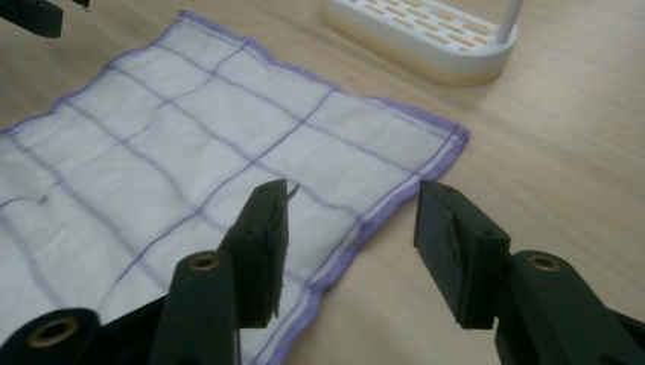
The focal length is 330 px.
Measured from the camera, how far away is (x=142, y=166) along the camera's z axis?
0.702 ft

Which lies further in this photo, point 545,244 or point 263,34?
point 263,34

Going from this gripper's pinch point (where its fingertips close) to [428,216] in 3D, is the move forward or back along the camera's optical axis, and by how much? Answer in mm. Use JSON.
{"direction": "back", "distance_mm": 19}

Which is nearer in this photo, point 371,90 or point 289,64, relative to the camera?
point 371,90

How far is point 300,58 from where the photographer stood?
0.880 feet

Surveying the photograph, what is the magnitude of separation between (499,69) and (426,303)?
171 mm

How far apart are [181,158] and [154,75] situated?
0.102 metres

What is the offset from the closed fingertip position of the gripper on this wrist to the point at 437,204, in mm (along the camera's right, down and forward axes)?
(22, -1, -24)

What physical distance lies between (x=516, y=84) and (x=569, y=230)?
0.114 m

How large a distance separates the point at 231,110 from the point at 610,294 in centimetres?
23.9

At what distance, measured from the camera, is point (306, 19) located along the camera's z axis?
0.301 metres

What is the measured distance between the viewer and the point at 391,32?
0.245 m

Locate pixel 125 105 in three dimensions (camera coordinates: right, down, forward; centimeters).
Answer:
(-15.0, -5.9, 25.1)

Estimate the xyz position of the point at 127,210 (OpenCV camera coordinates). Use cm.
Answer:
(-11.5, 1.7, 19.5)

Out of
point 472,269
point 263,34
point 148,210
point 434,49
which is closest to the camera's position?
point 472,269

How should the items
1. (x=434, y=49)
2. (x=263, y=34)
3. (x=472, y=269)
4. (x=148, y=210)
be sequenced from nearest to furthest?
(x=472, y=269), (x=148, y=210), (x=434, y=49), (x=263, y=34)

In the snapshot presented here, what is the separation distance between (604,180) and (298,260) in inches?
6.85

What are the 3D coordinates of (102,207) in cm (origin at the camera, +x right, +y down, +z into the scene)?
(-13.2, 1.5, 19.8)

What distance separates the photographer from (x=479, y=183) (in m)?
0.188

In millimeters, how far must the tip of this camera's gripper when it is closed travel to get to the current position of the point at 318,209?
75

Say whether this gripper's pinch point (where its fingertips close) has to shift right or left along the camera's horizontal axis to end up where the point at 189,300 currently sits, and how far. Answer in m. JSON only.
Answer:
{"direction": "left", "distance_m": 0.031}

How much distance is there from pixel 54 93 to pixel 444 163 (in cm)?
30.5

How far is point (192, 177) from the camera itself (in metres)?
0.206

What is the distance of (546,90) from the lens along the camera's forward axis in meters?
0.226

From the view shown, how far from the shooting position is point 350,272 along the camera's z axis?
0.164 metres

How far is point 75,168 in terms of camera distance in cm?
21.8

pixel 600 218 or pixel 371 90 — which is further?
pixel 371 90
